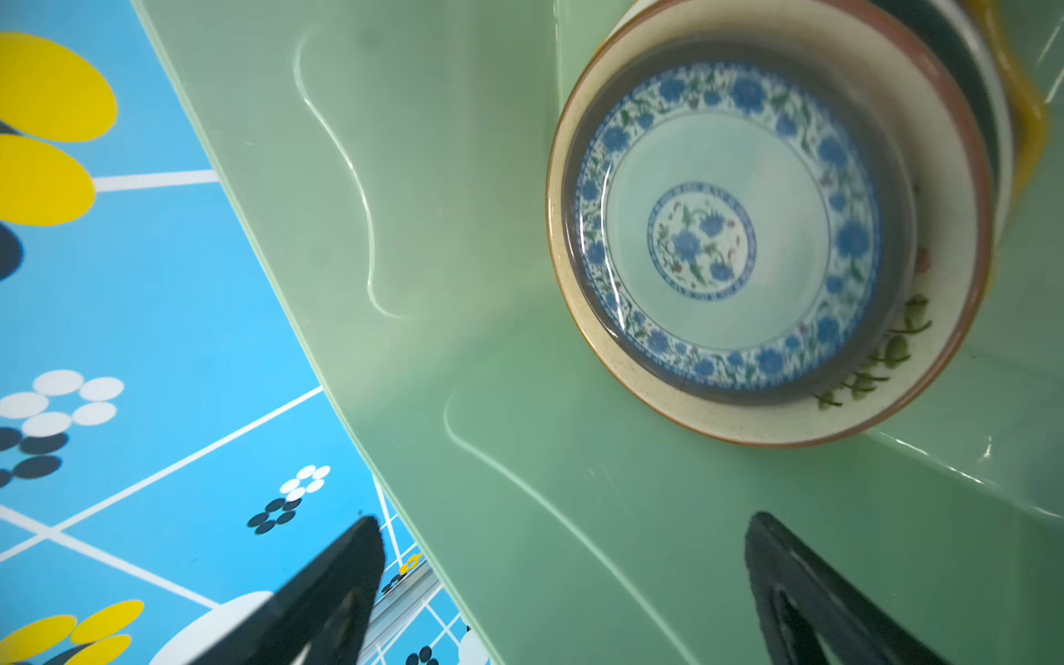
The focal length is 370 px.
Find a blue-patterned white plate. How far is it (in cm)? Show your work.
Location: (740, 223)
Endpoints: (567, 223), (914, 223)
Size in pixels = 914 - 567 = 347 px
Physical size ≈ 14.4 cm
Distance from the camera = focal length · physical size / size in pixels = 370 · 14.4 / 347 = 15.4 cm
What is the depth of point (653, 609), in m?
0.150
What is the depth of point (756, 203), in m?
0.154
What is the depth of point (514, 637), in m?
0.148
